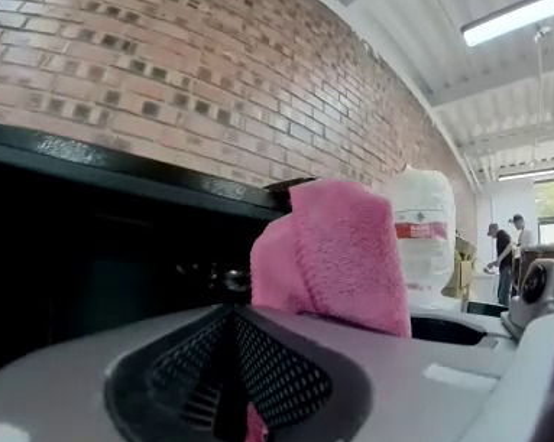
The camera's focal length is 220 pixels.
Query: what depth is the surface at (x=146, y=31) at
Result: 41.3 centimetres
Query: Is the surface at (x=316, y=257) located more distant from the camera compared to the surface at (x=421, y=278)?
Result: no
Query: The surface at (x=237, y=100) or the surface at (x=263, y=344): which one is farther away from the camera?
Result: the surface at (x=237, y=100)
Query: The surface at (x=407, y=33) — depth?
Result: 134.0 centimetres
